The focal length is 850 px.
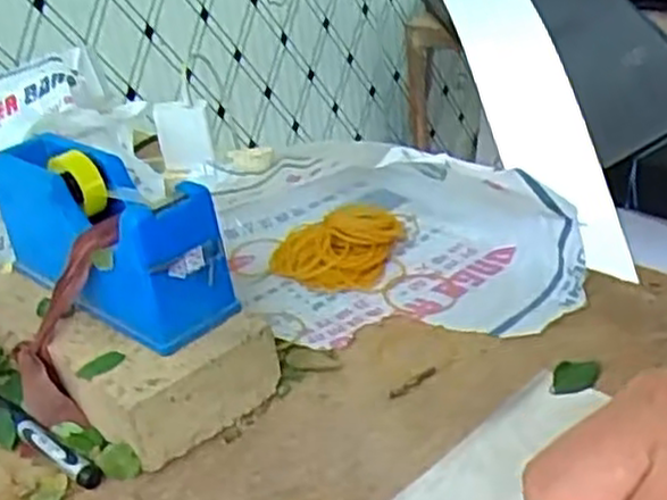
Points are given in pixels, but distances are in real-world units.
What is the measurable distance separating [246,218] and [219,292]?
0.225 metres

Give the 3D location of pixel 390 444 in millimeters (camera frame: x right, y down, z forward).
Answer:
(36, 122, 535)

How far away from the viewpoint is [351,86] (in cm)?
187.2

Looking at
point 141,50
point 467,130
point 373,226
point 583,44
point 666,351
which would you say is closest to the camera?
point 666,351

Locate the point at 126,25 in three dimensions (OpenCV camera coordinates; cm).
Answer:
(-35.6, -38.7, 146.9)

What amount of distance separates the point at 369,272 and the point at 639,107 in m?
0.615

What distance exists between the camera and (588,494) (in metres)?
0.222

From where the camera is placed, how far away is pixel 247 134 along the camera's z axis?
5.735 feet

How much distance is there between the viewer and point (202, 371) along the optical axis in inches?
20.96

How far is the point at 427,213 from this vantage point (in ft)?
2.538

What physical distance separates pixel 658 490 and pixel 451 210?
20.99 inches

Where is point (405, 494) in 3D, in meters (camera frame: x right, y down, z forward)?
(0.041, 0.140, 0.489)

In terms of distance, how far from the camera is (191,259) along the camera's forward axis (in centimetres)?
54.1

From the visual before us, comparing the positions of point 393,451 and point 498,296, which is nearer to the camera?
point 393,451

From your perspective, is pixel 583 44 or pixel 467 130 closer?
pixel 583 44

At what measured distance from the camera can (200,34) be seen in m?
1.607

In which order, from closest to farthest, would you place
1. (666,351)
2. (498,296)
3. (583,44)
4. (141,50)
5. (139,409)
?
(139,409), (666,351), (498,296), (583,44), (141,50)

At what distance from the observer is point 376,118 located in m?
1.943

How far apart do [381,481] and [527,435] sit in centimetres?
9.3

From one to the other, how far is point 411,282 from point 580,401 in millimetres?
183

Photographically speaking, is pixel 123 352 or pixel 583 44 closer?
pixel 123 352

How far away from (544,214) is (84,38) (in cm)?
103.0

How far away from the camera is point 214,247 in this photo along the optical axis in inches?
21.74
